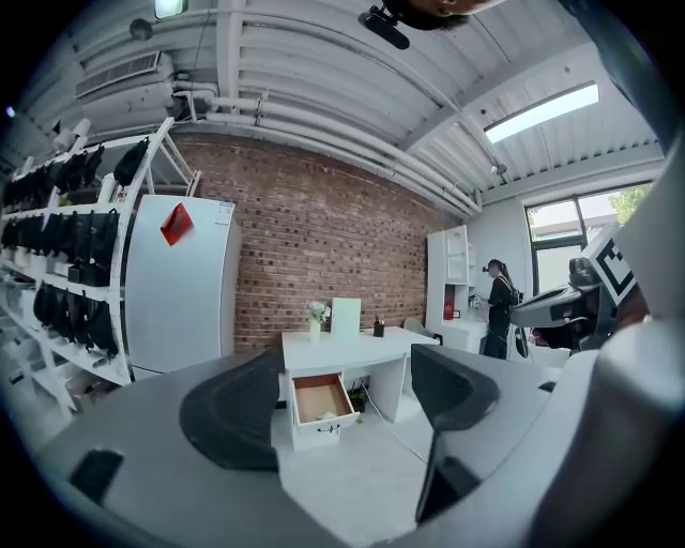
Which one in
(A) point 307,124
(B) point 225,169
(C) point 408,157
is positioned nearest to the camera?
(B) point 225,169

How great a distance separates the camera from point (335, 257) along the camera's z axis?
1.521 meters

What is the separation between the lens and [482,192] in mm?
2261

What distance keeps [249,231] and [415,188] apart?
6.886 ft

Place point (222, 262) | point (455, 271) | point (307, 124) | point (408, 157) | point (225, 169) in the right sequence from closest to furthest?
1. point (222, 262)
2. point (225, 169)
3. point (307, 124)
4. point (408, 157)
5. point (455, 271)

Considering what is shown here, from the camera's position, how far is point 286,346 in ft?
3.284

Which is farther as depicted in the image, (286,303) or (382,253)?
(382,253)

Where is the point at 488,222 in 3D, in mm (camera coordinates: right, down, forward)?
(2505, -881, 2211)

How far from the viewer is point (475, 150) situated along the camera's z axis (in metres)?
1.435

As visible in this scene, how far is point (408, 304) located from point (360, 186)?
151.1 cm

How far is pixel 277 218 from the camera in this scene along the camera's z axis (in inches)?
51.04

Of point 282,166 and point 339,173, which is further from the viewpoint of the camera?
point 339,173

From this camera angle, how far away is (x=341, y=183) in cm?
157.9

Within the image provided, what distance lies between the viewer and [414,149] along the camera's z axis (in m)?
1.460

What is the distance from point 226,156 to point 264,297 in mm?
1325

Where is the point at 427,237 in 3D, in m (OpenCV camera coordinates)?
(1.185, -0.508, 2.148)

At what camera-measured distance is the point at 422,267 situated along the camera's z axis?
6.763 ft

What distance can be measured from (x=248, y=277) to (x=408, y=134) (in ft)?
7.328

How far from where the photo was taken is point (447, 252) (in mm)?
1783

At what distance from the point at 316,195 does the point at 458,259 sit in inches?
67.47

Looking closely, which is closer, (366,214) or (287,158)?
(287,158)

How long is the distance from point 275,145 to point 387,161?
1.172m

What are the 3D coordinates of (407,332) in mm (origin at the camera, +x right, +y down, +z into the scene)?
(635, 610, 1534)
